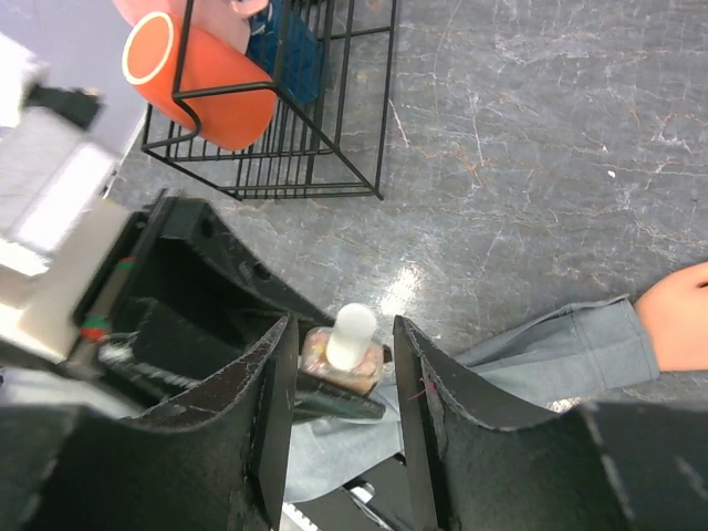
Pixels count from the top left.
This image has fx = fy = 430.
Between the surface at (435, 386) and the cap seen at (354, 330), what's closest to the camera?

surface at (435, 386)

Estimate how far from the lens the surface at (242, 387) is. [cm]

8.7

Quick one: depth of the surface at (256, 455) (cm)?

8.1

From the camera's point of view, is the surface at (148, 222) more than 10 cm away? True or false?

true

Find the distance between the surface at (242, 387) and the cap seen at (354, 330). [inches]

3.2

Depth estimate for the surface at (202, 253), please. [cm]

16.5

